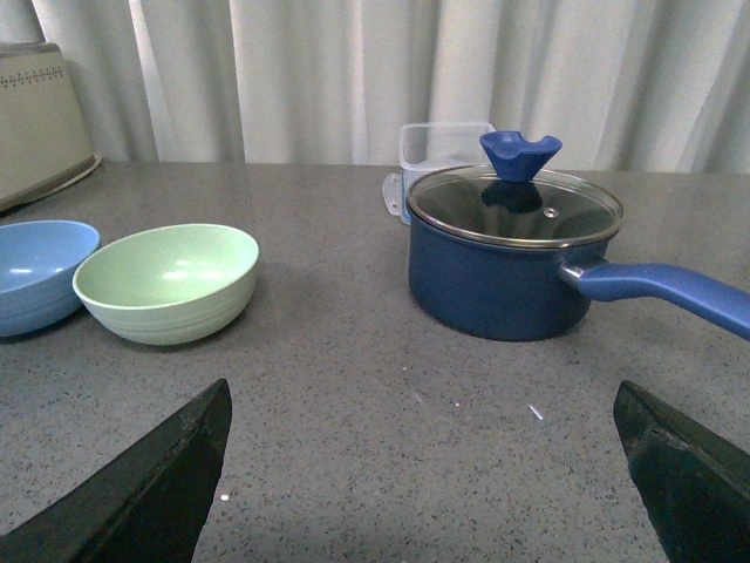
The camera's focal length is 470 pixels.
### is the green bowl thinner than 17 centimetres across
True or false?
True

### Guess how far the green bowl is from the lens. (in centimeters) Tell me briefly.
Looks like 41.9 centimetres.

